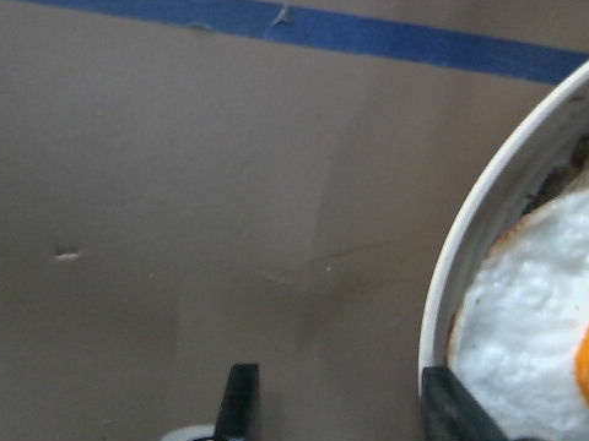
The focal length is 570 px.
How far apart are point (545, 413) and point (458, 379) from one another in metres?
0.025

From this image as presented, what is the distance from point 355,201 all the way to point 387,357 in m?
0.051

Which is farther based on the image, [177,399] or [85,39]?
[177,399]

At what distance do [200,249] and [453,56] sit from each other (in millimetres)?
90

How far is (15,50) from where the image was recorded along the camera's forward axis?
0.493 ft

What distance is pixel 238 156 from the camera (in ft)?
0.526

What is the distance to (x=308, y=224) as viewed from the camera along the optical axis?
0.546 feet

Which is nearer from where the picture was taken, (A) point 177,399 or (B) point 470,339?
(B) point 470,339

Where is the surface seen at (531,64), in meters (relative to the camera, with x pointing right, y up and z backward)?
(0.066, 0.044, -0.157)

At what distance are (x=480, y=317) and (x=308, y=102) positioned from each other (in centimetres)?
7.4

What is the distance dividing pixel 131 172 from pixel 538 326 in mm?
117

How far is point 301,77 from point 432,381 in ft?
0.289

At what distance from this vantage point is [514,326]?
0.150 m

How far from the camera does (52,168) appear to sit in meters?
0.159

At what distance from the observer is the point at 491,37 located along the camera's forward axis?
0.155m

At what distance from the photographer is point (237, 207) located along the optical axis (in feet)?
0.539

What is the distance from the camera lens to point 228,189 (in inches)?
6.41

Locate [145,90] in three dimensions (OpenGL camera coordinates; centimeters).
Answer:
(-4.1, 3.6, -15.4)

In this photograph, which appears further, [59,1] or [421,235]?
[421,235]

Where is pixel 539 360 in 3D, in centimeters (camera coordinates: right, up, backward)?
(6.3, -3.6, -14.9)

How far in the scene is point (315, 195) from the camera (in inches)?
6.47
